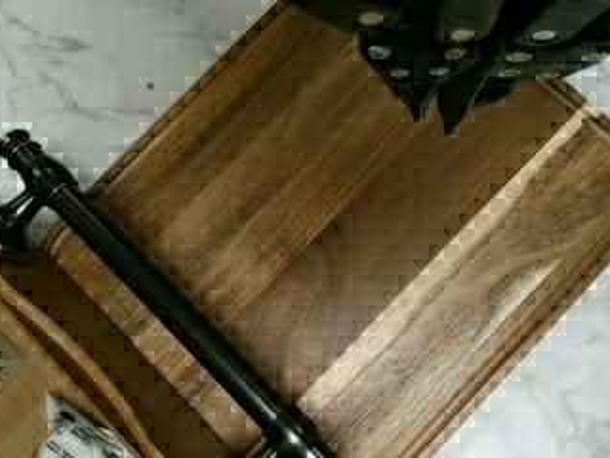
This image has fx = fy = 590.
Query: Range to the dark wooden cutting board near column 368, row 249? (Unit: mm) Answer in a sentence.
Result: From the lens, the dark wooden cutting board near column 368, row 249 is about 425 mm away.
Query: Which one is closer up, the surface at column 513, row 424 or the surface at column 54, row 346? Answer in a sentence.
Result: Out of the surface at column 513, row 424 and the surface at column 54, row 346, closest to the camera is the surface at column 54, row 346.
Query: What distance is there between the surface at column 323, row 113 and the dark wooden cutting board near column 368, row 249? (Unit: mm) Answer in a sentence.
Result: The actual distance between the surface at column 323, row 113 and the dark wooden cutting board near column 368, row 249 is close to 110 mm.
Query: Determine whether the surface at column 414, row 168 is positioned at a distance of less than 200 mm from the camera. (Y/N)
Result: N
Query: What depth does the camera see the surface at column 20, row 48 at? (Unit: mm) Answer in a sentence.
Result: The camera sees the surface at column 20, row 48 at a depth of 498 mm.
Query: If you measured straight from the surface at column 20, row 48 to the surface at column 65, row 180 with a ruler, what would you get? (Unit: mm) Answer in a sentence.
Result: A straight line from the surface at column 20, row 48 to the surface at column 65, row 180 would be 182 mm long.
Query: Give me the depth of the surface at column 405, row 201. (Unit: mm) Answer in a sentence.
Result: The z-distance from the camera to the surface at column 405, row 201 is 426 mm.
Query: What is the distance between the camera and the surface at column 323, row 113? (Unit: mm) Answer in a sentence.
Result: The camera depth at the surface at column 323, row 113 is 446 mm.
